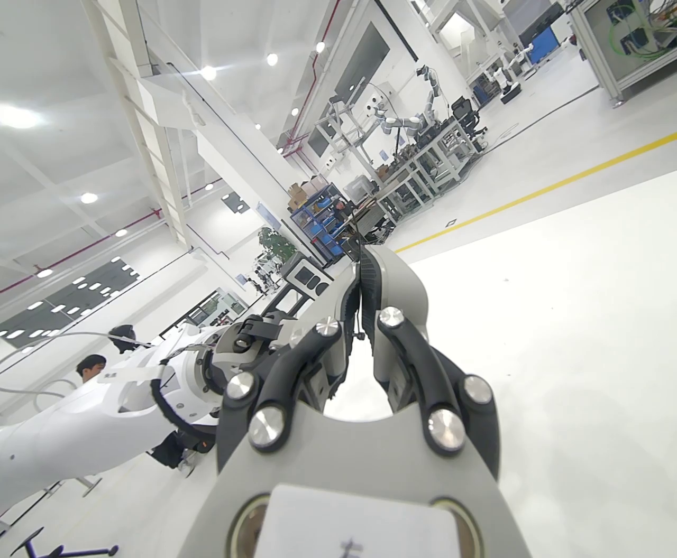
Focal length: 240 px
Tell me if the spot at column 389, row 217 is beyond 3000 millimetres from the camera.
Yes

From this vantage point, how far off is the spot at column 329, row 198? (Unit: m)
About 4.469 metres

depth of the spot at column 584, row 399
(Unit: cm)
About 21.8 centimetres

